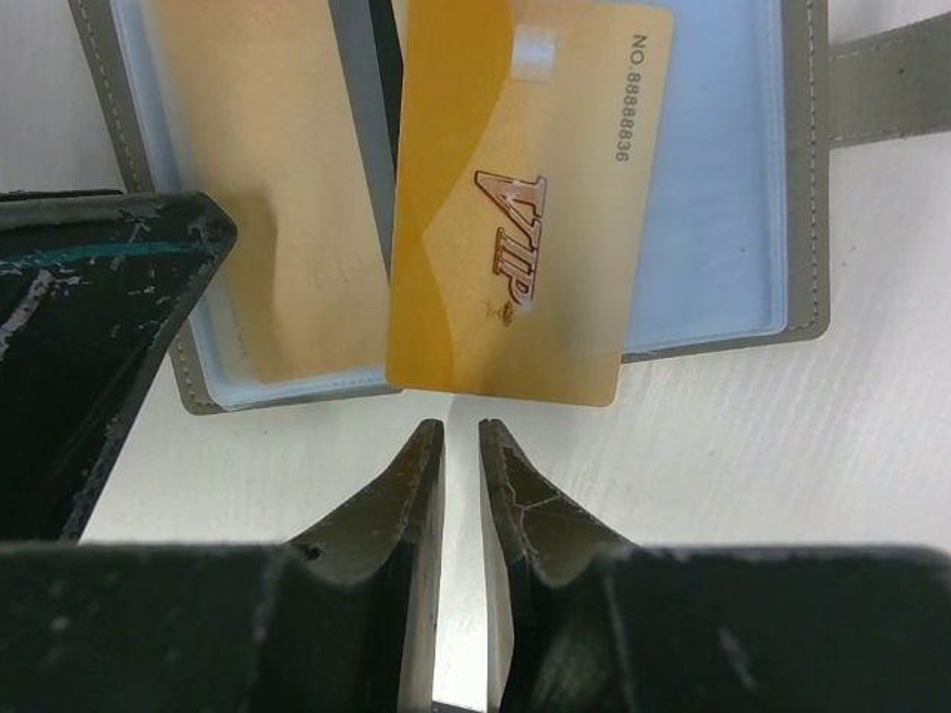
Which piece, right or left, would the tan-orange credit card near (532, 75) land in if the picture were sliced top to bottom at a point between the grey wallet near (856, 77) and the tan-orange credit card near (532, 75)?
Left.
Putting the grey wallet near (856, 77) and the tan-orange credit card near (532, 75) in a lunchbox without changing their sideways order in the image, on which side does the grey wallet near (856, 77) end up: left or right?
Right.
